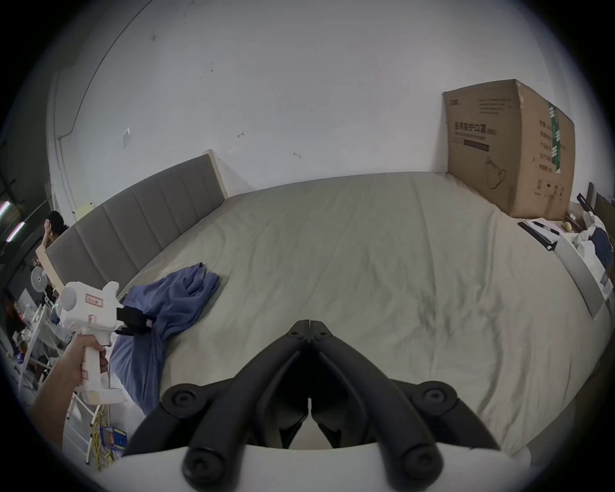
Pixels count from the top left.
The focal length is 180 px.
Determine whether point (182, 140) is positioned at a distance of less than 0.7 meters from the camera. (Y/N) N
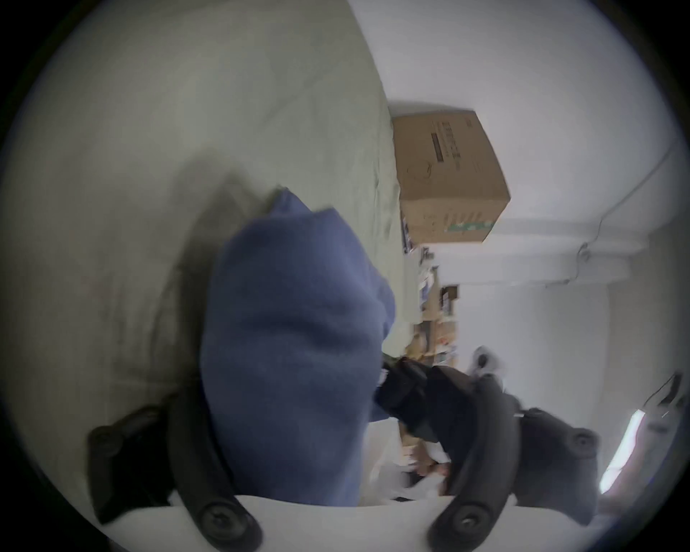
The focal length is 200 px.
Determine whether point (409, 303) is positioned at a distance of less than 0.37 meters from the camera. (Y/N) N
